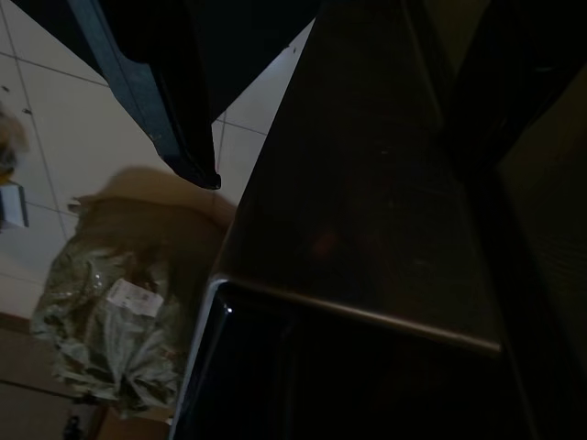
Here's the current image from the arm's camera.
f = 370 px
### Estimate how far from the lens the crumpled plastic bag near (110, 321) is. Roughly is fine. Say it as you would aloud.
Seventy-nine centimetres.

### From where the camera is, is the spot at (29, 180) the more distant one compared to the spot at (148, 332)?
Yes.

### Does the spot at (114, 226) or the spot at (412, 175) sit farther from the camera?
The spot at (114, 226).

### Of the spot at (131, 109) and the spot at (17, 214), which lies nearer to the camera?
The spot at (131, 109).

### Say the depth of the spot at (226, 103). Roughly is fine. Say it as you would aloud.
Seventy-eight centimetres.

### What is the true 3D distance from the spot at (148, 332) to the crumpled plastic bag near (110, 321)? Roughly is fine. Say it as you would aloud.
Nine centimetres.

### Kindly provide the distance between the spot at (114, 226) and the spot at (29, 180). Roughly is fine. Say it as you would aloud.
Thirty-four centimetres.

### Please estimate how far the spot at (17, 214) lies from the spot at (412, 175). Roughly is fine. Say it as you would aloud.
One hundred twenty-seven centimetres.

